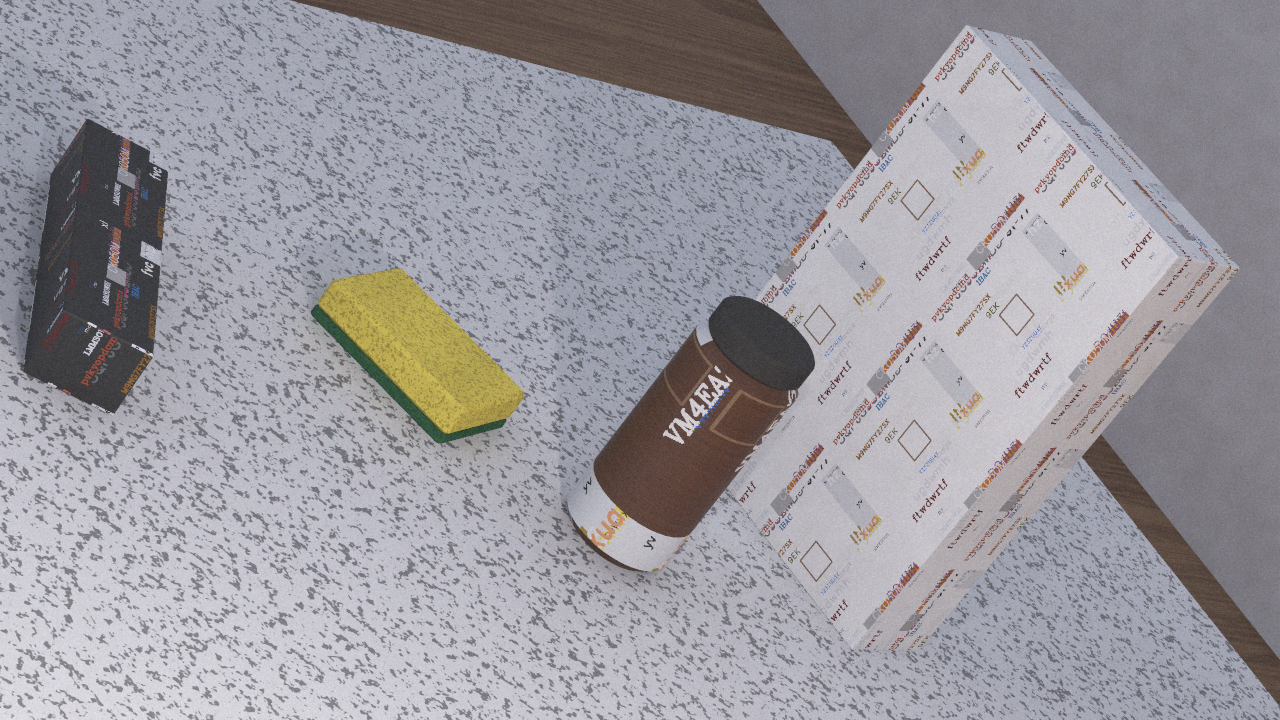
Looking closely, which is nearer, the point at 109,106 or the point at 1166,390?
the point at 109,106

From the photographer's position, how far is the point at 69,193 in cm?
166.5

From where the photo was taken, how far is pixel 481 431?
178.2 cm

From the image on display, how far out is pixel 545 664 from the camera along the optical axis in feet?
5.396

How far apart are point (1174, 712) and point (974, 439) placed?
307 mm

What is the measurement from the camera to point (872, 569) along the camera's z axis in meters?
1.835

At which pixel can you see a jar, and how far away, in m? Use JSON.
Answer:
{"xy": [690, 434], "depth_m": 1.719}

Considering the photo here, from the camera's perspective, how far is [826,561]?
185.5 cm

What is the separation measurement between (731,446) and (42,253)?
13.66 inches

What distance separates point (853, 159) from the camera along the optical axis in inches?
188.25

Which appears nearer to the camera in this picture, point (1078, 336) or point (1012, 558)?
point (1078, 336)

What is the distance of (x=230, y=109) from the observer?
1.905 metres

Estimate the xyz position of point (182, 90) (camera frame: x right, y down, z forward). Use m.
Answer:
(-0.247, -0.145, 1.888)

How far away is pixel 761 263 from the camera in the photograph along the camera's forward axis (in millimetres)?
2177

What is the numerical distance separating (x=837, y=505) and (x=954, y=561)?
0.070 meters

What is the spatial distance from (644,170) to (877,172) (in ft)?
1.161

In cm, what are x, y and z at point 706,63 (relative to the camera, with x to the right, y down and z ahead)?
(9.0, -40.1, 473.4)
